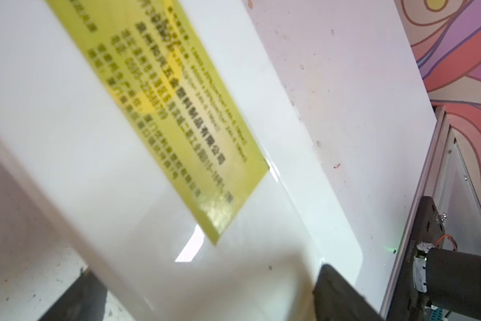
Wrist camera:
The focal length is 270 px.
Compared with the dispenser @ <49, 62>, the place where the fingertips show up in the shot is lower.
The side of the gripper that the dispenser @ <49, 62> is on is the left.
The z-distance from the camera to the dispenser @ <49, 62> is 0.056 metres.
